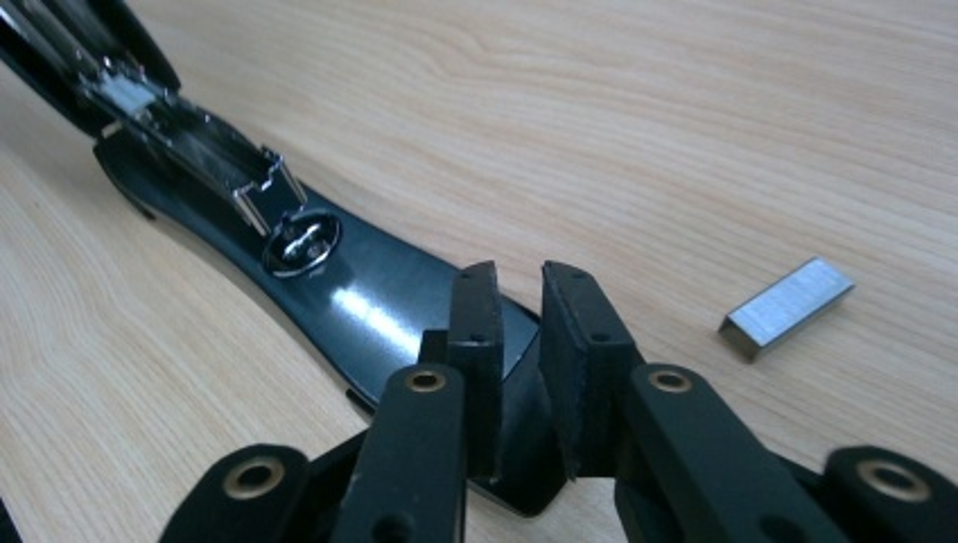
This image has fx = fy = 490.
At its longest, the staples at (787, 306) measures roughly 4 cm.
